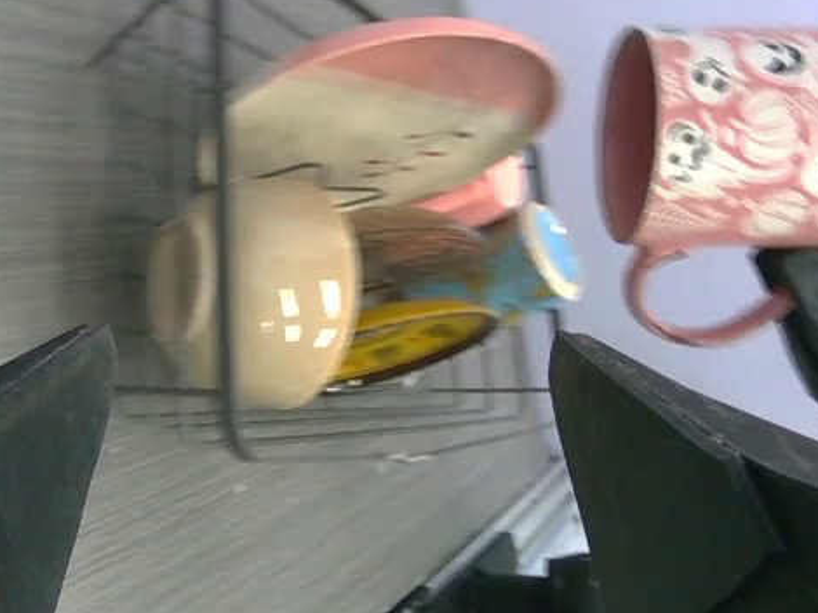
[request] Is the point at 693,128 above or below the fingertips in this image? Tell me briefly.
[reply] The point at 693,128 appears above the fingertips in the image.
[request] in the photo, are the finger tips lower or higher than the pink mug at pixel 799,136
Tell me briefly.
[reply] In the photo, the finger tips appear lower than the pink mug at pixel 799,136.
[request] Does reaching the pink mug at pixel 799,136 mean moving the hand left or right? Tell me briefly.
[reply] Should be right.
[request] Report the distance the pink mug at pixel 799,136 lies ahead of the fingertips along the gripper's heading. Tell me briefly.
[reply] About 0.116 m along the axis.
